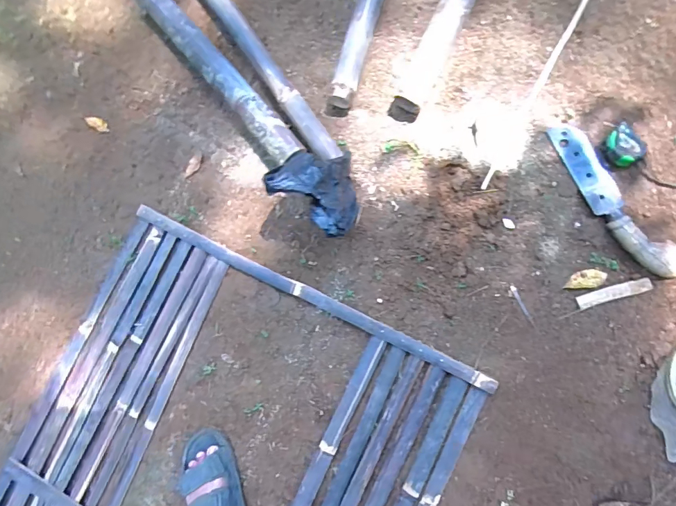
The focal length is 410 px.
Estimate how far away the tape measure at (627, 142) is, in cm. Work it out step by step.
Edge pixels: (613, 127), (641, 160)
Physical size ≈ 9.2 cm
Apparent size = sqrt((641 - 613)^2 + (160 - 127)^2) = 43 px
Distance from the camera = focal length * physical size / apparent size = 410 * 9.2 / 43 = 87.7 cm
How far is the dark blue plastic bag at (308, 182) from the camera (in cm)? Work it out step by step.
Edge pixels: (266, 192), (356, 192)
Physical size ≈ 18.3 cm
Apparent size = 356 - 266 = 90 px
Distance from the camera = focal length * physical size / apparent size = 410 * 18.3 / 90 = 83.4 cm
